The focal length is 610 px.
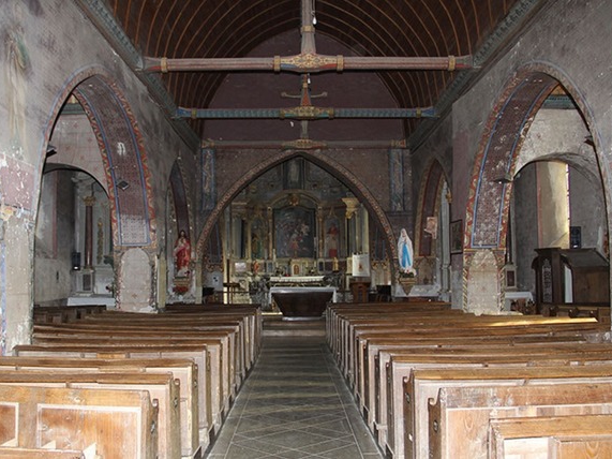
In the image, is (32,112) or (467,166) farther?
(467,166)

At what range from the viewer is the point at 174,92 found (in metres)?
12.9

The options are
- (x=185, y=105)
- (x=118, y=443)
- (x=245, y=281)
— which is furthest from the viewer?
(x=245, y=281)

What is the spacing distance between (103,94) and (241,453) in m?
6.59

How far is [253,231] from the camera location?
2348cm

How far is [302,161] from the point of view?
22672 mm

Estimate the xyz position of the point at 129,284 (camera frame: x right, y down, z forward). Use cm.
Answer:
(-325, 101, 1113)

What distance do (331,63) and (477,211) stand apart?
12.1ft

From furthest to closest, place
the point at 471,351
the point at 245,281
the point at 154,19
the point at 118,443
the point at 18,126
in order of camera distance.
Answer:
the point at 245,281, the point at 154,19, the point at 18,126, the point at 471,351, the point at 118,443

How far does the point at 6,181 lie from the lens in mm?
5840

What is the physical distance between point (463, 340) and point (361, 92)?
12221mm

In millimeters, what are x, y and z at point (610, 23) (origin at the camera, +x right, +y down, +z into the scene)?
(3203, -2171, 6435)

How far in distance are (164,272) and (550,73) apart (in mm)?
7798

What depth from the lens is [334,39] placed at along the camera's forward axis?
54.1ft

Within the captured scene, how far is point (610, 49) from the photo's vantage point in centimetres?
642

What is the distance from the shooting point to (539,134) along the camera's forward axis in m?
12.3

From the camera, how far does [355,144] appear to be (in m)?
16.6

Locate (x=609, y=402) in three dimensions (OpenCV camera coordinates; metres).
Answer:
(1.56, 0.89, 3.14)

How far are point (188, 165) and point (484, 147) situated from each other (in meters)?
7.83

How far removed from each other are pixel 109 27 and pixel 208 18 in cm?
411

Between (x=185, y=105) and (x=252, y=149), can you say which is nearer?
(x=185, y=105)

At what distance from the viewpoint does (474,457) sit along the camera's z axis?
3.05 meters

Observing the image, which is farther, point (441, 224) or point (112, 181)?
point (441, 224)
